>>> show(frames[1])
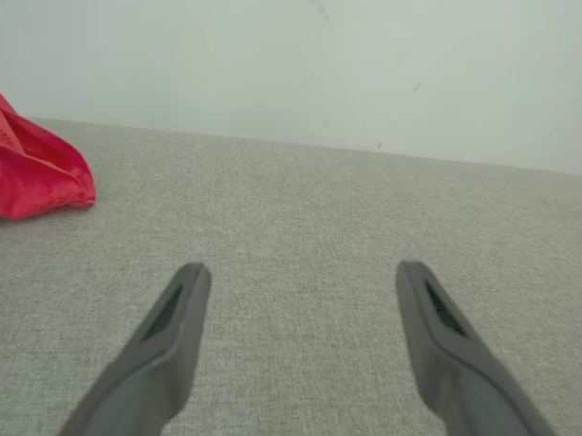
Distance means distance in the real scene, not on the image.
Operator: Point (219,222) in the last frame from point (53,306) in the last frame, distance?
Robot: 9.5 centimeters
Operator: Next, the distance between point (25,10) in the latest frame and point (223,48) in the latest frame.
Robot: 22.8 centimeters
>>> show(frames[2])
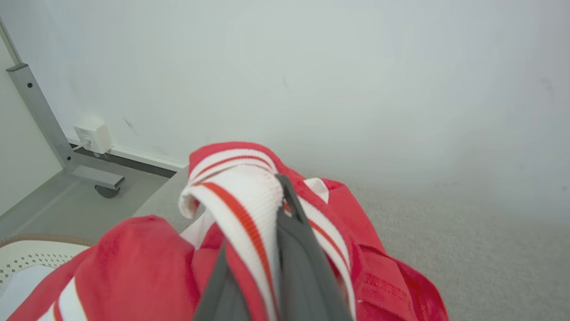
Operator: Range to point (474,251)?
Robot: 23.2 centimeters
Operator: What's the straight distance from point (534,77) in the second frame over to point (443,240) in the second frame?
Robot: 32.6 centimeters
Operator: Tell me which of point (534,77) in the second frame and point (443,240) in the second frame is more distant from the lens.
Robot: point (534,77) in the second frame
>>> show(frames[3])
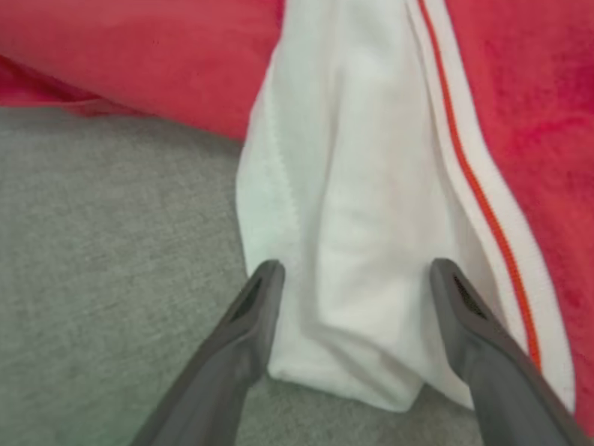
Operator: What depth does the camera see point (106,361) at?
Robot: 9.0 centimeters
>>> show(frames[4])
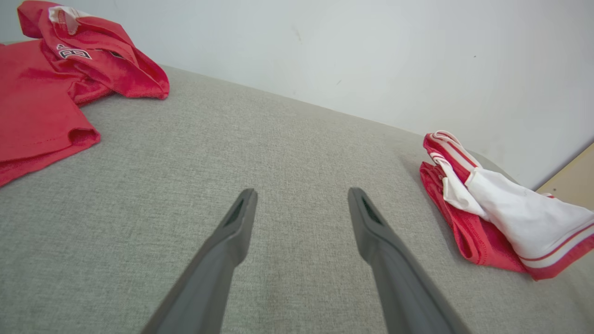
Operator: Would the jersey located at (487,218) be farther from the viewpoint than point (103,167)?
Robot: yes
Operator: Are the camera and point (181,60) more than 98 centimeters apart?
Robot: no
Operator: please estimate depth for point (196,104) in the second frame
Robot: 59.5 centimeters
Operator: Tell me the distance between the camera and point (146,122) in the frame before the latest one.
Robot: 13.2 centimeters
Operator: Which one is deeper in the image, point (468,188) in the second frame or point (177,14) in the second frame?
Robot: point (468,188) in the second frame
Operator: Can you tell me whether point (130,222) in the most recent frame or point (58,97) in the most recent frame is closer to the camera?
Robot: point (130,222) in the most recent frame
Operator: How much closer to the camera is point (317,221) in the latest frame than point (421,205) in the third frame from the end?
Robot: 8.1 centimeters
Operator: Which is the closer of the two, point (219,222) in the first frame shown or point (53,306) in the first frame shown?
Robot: point (53,306) in the first frame shown
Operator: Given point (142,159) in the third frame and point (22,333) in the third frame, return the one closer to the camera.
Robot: point (22,333) in the third frame
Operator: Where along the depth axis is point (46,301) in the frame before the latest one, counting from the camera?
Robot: 9.7 centimeters
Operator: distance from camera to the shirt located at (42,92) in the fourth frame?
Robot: 17.6 centimeters
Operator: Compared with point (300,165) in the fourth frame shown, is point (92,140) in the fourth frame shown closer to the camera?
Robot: yes
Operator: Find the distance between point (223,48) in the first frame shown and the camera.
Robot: 57.2 centimeters
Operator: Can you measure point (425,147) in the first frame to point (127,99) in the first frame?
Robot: 41.4 centimeters
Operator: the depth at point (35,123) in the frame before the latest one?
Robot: 12.9 centimeters
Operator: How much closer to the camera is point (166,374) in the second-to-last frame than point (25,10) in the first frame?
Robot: 42.9 centimeters
